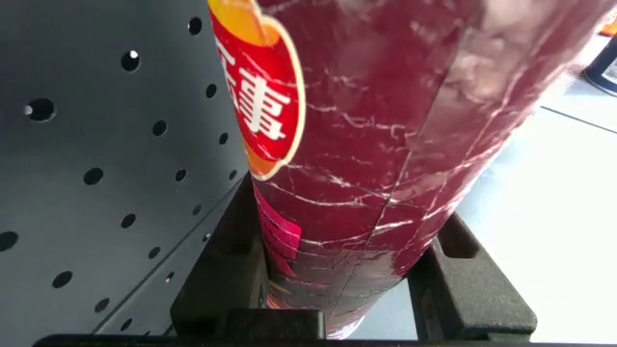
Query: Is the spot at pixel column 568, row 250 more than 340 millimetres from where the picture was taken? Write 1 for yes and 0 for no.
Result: 0
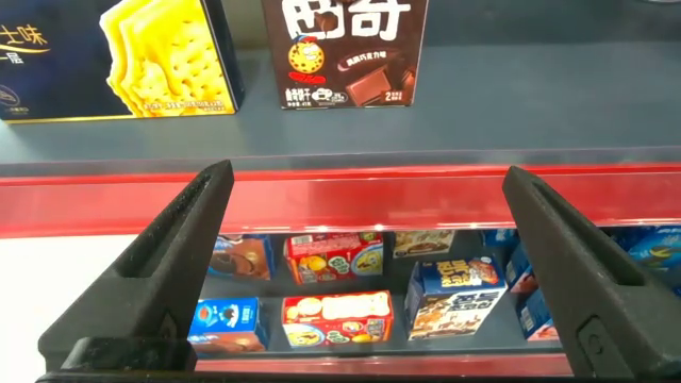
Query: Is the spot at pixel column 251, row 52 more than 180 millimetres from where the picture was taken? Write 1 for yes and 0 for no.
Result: 1
